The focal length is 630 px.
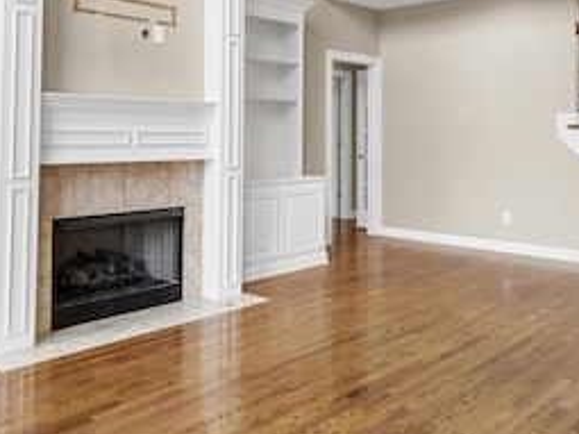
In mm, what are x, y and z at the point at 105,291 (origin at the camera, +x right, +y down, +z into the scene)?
(-1186, 454, 4406)

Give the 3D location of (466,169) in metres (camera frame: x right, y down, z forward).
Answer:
(1.92, -0.53, 6.54)

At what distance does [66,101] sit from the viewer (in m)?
3.80

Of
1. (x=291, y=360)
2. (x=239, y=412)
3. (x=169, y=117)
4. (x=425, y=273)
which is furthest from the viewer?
(x=425, y=273)

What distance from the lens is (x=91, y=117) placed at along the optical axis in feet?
12.9

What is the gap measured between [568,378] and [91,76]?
325cm

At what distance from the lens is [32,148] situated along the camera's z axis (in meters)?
3.65

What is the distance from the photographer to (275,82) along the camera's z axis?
6050 millimetres

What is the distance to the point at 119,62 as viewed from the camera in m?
4.12

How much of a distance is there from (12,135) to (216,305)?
5.85 feet

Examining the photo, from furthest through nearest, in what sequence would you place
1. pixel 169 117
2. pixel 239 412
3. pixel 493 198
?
1. pixel 493 198
2. pixel 169 117
3. pixel 239 412

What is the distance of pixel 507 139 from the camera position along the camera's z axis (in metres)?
6.18

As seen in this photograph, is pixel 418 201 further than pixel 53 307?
Yes

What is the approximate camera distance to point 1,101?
11.5ft

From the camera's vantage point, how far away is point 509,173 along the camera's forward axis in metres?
6.20

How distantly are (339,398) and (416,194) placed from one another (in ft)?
14.3

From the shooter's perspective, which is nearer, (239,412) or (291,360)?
(239,412)

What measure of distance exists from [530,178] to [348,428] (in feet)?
13.7

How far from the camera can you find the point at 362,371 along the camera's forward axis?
3290 millimetres

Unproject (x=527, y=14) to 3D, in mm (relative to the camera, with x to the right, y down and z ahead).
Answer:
(2419, -2041, 5875)

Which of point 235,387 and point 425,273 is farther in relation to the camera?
point 425,273

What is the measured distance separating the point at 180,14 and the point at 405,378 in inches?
111

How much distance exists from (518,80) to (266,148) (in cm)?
263
